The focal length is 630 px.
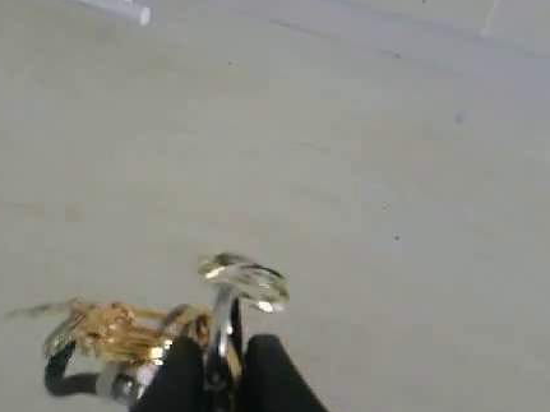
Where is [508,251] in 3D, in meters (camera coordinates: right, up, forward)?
(0.099, -0.020, 0.278)

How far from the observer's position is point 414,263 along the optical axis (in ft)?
0.92

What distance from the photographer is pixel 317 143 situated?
11.32 inches

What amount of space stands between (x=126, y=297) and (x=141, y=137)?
2.98 inches

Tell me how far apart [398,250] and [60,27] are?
0.19 metres

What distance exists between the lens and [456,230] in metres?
0.28

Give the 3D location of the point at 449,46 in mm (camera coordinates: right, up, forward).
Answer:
(76, 70, 287)

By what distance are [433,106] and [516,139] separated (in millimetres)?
37

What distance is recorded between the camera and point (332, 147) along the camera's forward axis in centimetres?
28.7

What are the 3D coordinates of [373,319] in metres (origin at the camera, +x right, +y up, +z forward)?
(0.043, -0.050, 0.280)

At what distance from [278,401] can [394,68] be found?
8.74 inches

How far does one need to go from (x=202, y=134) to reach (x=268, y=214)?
0.05m

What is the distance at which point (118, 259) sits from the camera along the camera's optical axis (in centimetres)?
29.0

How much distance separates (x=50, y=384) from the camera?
28.1cm

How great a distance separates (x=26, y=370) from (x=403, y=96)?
0.21m

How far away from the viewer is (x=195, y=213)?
289 mm

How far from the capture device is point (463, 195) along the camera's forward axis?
0.28 meters

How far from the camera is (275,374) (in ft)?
0.33
